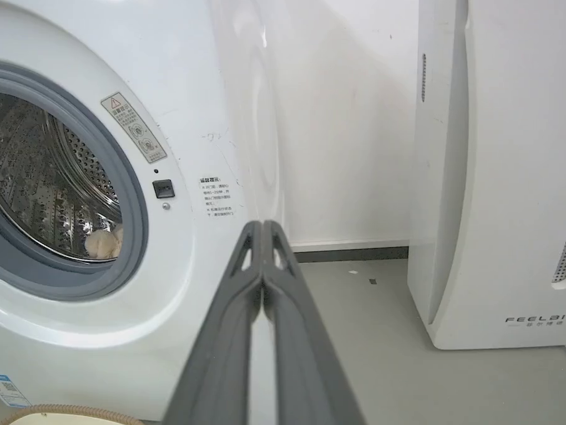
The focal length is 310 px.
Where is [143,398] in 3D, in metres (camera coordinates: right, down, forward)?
(-0.245, 0.329, 0.516)

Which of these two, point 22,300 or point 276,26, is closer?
point 22,300

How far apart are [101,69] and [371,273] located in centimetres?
82.7

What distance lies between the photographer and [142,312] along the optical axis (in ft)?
1.453

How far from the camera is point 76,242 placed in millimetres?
659

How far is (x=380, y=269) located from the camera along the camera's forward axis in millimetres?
923

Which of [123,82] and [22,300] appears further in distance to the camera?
[22,300]

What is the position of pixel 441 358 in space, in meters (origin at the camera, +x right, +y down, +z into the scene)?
(0.324, 0.300, 0.647)

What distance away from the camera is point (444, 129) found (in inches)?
19.23

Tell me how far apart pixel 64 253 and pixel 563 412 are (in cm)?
91.2

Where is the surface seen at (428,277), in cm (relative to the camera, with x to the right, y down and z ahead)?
(29.0, 13.0, 63.6)

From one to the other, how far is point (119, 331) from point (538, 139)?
0.669 metres

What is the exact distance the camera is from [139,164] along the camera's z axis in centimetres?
33.9

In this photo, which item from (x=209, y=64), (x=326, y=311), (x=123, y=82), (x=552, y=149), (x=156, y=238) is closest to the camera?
(x=209, y=64)

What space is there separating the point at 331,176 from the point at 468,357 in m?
0.512

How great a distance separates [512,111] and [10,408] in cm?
108.9

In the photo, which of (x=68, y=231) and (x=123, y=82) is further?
(x=68, y=231)

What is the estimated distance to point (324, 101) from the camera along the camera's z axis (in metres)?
0.779

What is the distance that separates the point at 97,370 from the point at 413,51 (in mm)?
914

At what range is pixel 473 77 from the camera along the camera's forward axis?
42.0 cm

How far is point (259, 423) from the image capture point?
20.28 inches

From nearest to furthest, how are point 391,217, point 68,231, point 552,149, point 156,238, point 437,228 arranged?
point 156,238
point 552,149
point 437,228
point 68,231
point 391,217

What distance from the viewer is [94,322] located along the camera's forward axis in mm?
463
